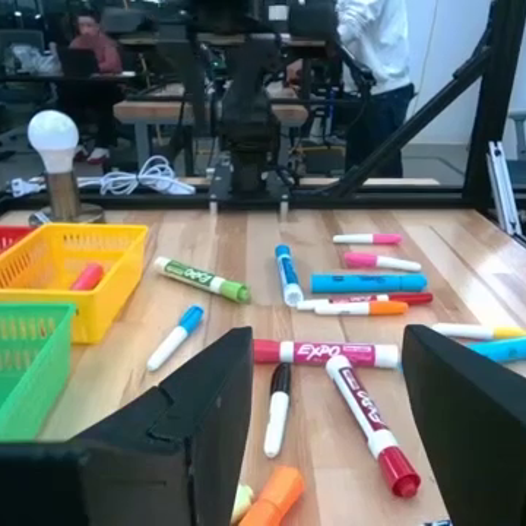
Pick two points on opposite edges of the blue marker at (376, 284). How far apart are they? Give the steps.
True size ≈ 12.1 cm
Endpoints: (311, 284), (425, 284)
Size in pixels = 425 - 311 = 114 px
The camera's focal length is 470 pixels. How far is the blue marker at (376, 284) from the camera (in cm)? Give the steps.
Depth = focal length · true size / size in pixels = 470 · 12.1 / 114 = 49.9 cm
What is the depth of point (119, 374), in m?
0.364
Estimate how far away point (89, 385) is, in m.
0.352
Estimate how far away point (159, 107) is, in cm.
191.3
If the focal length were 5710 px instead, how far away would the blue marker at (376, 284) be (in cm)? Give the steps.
Depth = focal length · true size / size in pixels = 5710 · 12.1 / 114 = 606.1 cm
